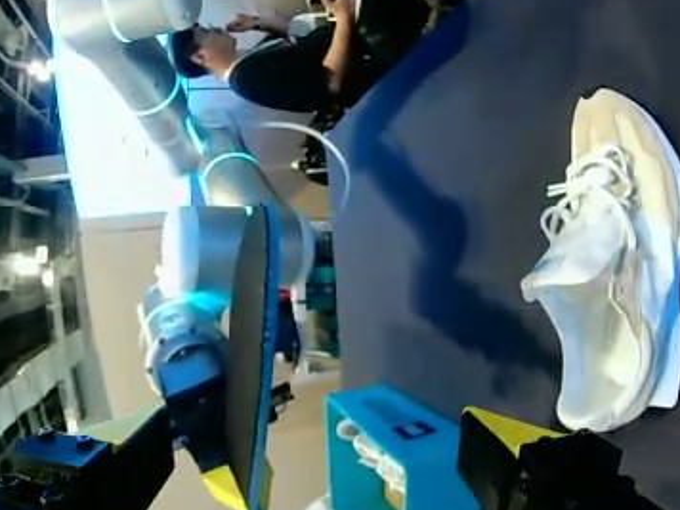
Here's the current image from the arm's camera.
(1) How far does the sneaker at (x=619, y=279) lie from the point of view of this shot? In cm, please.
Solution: About 22.7 centimeters
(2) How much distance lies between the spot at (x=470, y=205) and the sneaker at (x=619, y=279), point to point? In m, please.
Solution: About 0.341 meters
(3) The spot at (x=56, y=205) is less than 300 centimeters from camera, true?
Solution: No
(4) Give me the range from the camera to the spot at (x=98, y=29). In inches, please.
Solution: About 13.6 inches
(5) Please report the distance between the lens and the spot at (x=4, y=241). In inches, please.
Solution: About 175.0 inches
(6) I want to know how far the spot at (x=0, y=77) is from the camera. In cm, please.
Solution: About 383.8 centimeters
